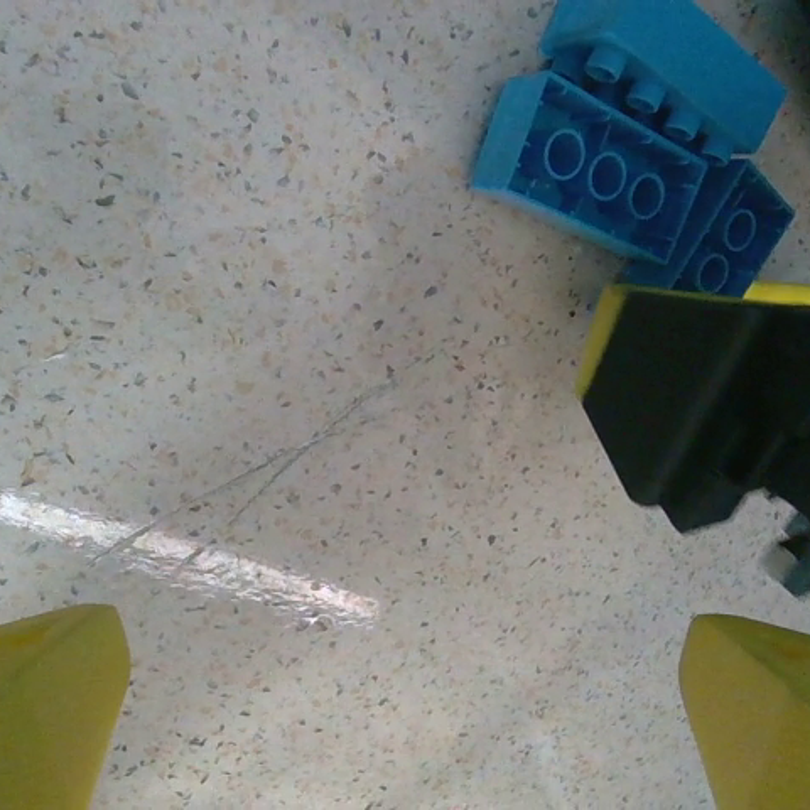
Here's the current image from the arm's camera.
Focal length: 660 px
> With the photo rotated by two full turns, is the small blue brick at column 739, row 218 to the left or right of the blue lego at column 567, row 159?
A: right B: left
A
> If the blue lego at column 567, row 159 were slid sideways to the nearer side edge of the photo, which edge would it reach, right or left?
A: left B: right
B
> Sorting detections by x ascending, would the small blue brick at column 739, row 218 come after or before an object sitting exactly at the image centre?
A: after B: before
A
